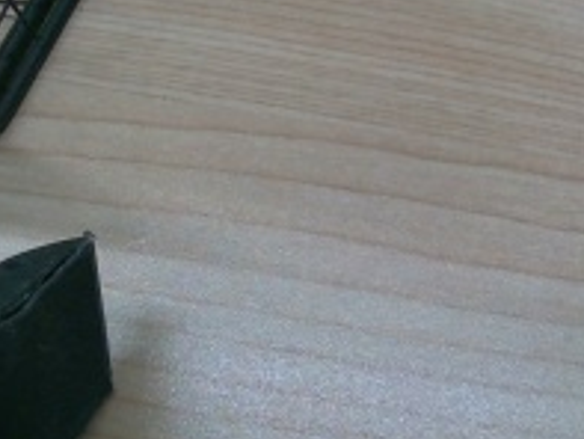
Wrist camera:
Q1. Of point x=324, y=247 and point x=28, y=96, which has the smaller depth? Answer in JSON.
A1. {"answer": "point x=324, y=247"}

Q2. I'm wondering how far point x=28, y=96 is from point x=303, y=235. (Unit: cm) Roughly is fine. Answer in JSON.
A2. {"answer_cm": 6}

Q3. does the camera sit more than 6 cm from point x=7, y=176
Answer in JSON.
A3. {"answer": true}

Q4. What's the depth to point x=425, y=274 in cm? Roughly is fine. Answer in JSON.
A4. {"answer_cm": 10}

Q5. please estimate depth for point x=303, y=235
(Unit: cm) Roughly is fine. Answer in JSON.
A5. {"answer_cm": 11}

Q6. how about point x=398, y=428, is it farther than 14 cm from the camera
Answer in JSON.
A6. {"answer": false}

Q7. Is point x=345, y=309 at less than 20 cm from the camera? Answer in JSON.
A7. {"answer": true}

